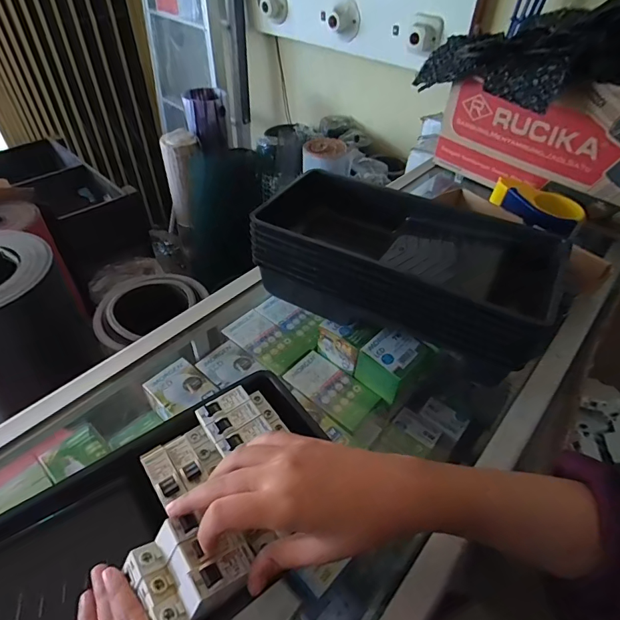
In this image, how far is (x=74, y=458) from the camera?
0.45 metres

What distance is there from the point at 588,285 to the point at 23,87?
2.22 m

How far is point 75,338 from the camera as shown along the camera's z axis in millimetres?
789

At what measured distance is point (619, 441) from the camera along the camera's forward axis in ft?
2.06

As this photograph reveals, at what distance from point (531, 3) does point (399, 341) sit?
886 mm

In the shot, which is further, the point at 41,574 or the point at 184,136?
the point at 184,136

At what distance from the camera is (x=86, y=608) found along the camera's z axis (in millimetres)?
262

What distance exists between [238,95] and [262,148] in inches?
16.95

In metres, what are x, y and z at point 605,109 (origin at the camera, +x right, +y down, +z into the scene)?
(0.425, -0.288, 0.590)

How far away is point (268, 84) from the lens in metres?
1.65

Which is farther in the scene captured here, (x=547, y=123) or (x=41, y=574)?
(x=547, y=123)

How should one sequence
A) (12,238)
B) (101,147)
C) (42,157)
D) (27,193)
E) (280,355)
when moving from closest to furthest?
(280,355) → (12,238) → (27,193) → (42,157) → (101,147)

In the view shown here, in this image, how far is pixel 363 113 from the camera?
4.740 ft

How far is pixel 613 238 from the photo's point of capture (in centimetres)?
67.0

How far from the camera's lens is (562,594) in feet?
0.97

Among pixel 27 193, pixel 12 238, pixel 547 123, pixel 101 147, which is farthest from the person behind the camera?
pixel 101 147

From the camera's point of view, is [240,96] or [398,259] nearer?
[398,259]

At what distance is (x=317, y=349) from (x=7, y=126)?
198.8 centimetres

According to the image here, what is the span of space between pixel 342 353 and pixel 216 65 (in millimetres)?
1407

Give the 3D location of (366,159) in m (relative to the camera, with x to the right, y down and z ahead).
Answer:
(0.174, -0.465, 1.267)

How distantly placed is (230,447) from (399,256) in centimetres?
27.6

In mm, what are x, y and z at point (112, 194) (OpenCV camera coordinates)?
(-736, -430, 1532)

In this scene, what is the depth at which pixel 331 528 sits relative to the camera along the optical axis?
0.752 feet
